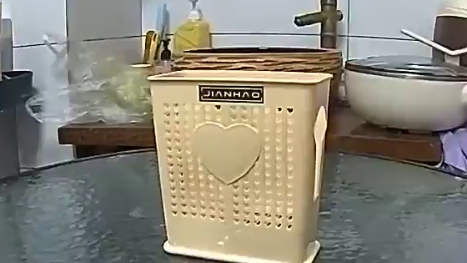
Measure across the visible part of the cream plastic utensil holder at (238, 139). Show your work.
Physical size ~ 16.0 cm
Edge pixels: (234, 262), (240, 71)
Size in pixels = sqrt((240 - 234)**2 + (262 - 71)**2) = 191 px
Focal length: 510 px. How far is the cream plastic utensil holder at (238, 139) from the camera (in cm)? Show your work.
Depth = focal length * physical size / size in pixels = 510 * 16.0 / 191 = 42.7 cm
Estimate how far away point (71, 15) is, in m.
1.05
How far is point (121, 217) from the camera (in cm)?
54.0
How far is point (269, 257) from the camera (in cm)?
42.8
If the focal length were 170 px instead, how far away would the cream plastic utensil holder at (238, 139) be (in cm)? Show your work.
Depth = focal length * physical size / size in pixels = 170 * 16.0 / 191 = 14.2 cm
